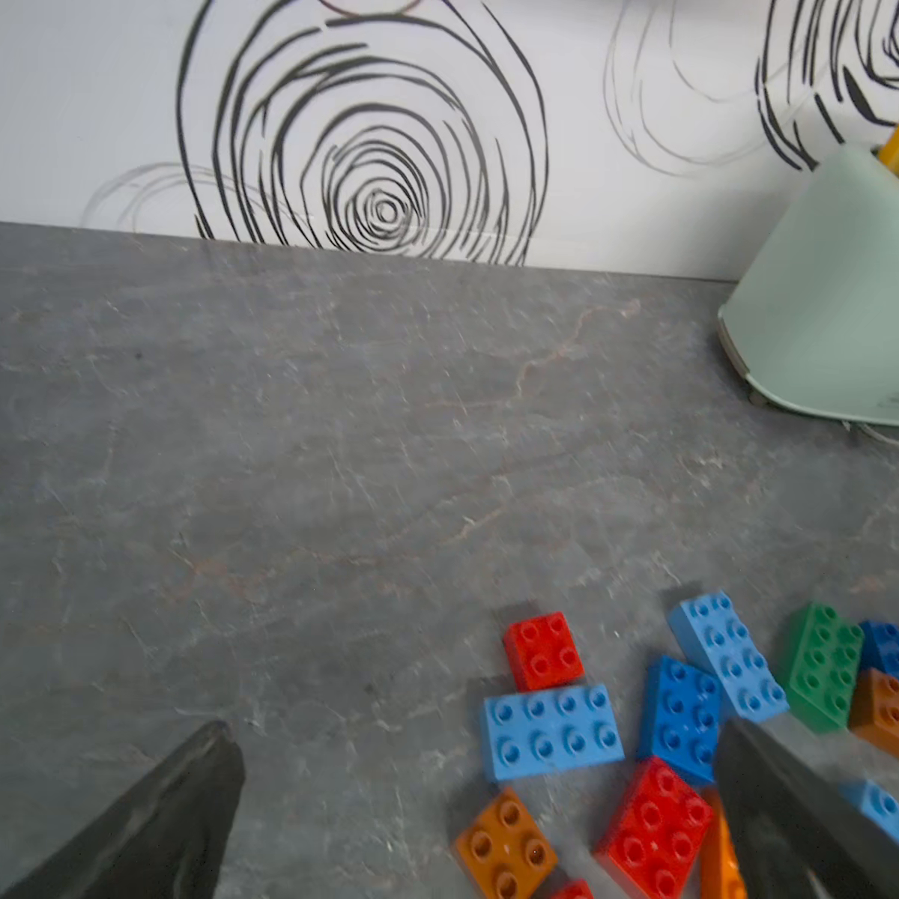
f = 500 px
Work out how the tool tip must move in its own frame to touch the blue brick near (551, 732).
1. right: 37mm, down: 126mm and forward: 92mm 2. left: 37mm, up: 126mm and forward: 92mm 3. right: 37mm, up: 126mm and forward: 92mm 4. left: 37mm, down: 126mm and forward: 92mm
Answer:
1
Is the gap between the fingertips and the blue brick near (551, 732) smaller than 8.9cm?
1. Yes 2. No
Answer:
2
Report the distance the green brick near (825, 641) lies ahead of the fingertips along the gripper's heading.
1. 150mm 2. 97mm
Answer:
1
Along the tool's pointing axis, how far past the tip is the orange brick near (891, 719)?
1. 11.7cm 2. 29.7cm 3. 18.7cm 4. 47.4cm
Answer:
1
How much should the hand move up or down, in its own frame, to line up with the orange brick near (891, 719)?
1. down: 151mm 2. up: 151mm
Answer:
1
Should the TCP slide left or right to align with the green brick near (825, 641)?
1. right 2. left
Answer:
1
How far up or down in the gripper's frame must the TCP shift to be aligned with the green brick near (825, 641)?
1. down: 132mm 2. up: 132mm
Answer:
1
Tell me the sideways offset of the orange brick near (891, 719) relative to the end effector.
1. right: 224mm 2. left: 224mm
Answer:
1
